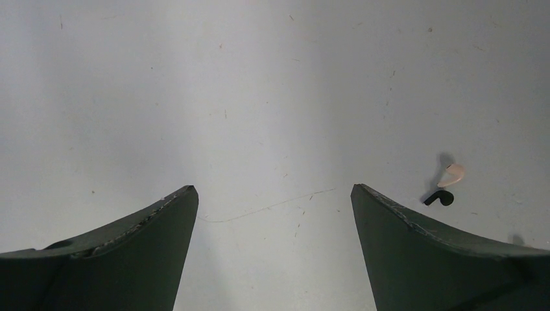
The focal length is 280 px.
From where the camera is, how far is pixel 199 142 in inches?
11.40

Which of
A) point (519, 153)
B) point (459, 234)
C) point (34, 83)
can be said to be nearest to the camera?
point (459, 234)

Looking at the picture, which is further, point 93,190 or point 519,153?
point 519,153

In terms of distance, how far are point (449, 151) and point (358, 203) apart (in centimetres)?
23.2

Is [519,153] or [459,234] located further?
[519,153]

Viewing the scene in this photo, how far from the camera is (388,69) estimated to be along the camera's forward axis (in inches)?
11.44

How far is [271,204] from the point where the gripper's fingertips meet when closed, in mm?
159

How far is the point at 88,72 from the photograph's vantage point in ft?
0.891

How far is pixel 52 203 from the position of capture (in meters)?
0.288

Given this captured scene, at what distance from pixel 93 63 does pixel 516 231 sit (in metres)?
0.502

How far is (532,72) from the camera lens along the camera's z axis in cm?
30.0

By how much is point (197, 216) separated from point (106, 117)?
0.449 feet

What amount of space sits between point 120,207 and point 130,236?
24.7 cm

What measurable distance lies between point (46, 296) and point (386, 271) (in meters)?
0.099

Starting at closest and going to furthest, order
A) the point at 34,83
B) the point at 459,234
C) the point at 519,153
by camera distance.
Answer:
the point at 459,234, the point at 34,83, the point at 519,153

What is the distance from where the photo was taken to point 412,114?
29.9cm

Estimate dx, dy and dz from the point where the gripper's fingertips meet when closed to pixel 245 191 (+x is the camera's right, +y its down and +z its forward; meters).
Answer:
(-0.032, 0.019, 0.152)

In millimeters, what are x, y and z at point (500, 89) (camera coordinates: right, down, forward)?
(243, -73, 301)

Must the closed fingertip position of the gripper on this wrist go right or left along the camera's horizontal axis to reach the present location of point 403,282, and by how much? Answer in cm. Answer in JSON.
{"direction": "right", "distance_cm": 4.2}

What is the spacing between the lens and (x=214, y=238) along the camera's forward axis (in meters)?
0.307

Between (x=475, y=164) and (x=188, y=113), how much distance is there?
0.321 m

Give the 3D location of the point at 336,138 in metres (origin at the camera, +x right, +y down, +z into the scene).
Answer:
(0.064, -0.019, 0.298)

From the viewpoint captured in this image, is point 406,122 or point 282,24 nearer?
point 282,24

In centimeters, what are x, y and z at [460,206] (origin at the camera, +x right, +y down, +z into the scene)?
(21.1, 5.8, 31.9)

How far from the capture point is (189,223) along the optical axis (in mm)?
138

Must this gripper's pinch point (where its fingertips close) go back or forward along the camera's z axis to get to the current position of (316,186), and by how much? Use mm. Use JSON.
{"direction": "forward", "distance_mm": 156}

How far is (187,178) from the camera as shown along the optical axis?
294 mm
